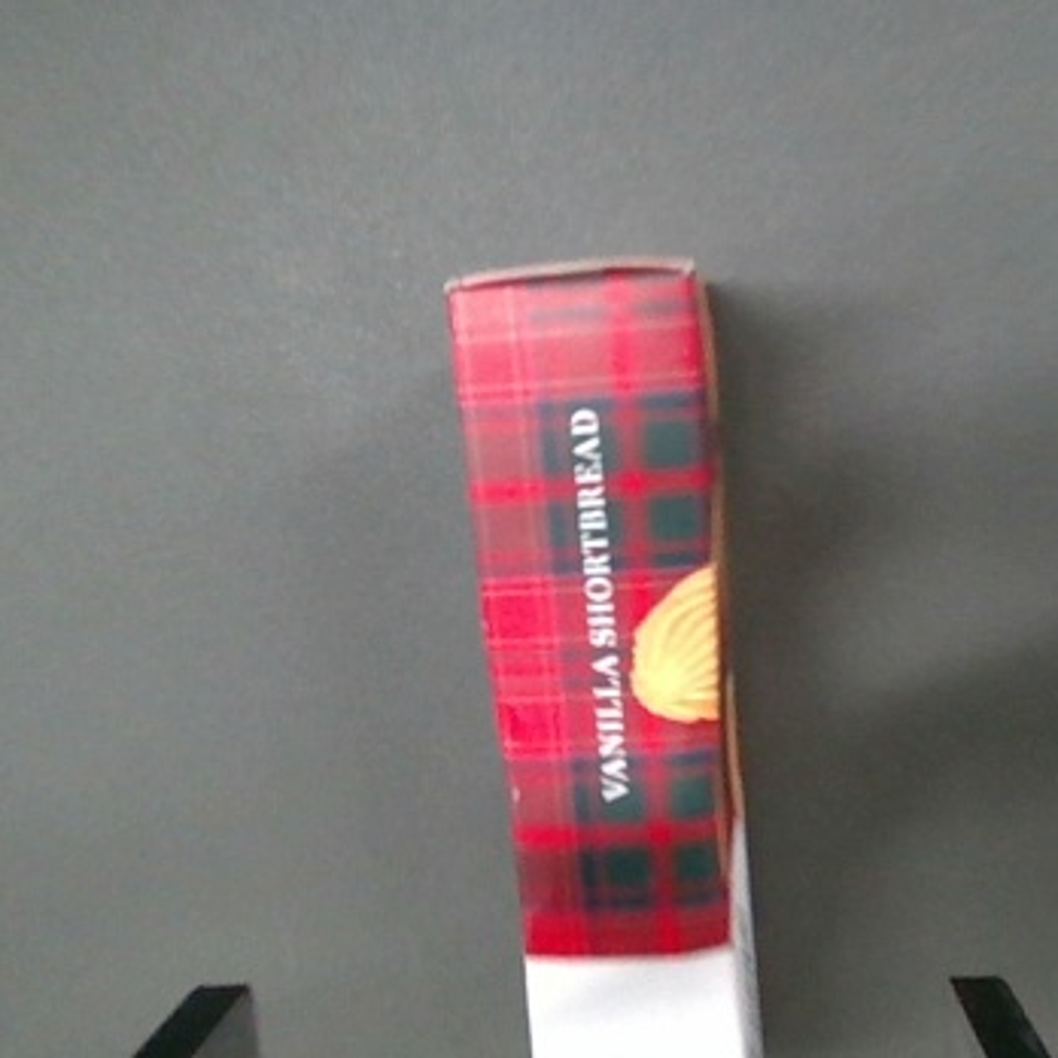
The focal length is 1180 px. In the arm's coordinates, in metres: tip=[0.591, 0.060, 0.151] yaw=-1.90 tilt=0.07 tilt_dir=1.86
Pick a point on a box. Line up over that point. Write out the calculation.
Box: at (588, 354)
Where the gripper would land: (625, 855)
Error right in the picture ≈ -0.004 m
Error up in the picture ≈ 0.086 m
Picture right, in the arm's axes = (cos(yaw), sin(yaw)) = (cos(-1.90), sin(-1.90)) = (-0.323, -0.946)
Picture up, in the arm's axes = (-sin(yaw), cos(yaw)) = (0.946, -0.323)
Move = error right × picture right + error up × picture up = -0.004 × (-0.323, -0.946) + 0.086 × (0.946, -0.323) = (0.083, -0.024) m
Goal = tip + move = (0.591, 0.060) + (0.083, -0.024) = (0.674, 0.036) m
Length of the move = √(0.083² + (-0.024)²) = 0.086 m
Lined up before the move (within 0.02 m)? 0.086 ≥ 0.02, so no
